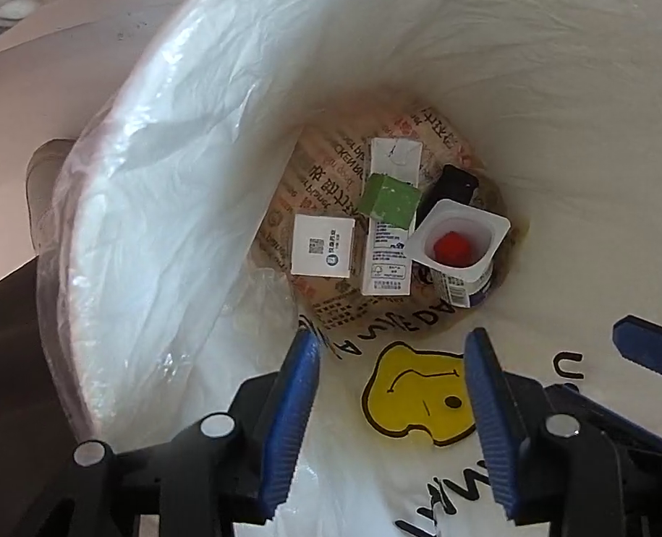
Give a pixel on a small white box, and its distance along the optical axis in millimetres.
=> column 323, row 247, 310 mm
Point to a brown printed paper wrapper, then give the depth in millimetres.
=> column 333, row 166, 323 mm
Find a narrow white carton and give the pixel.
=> column 388, row 253
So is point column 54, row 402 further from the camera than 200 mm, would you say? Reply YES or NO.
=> NO
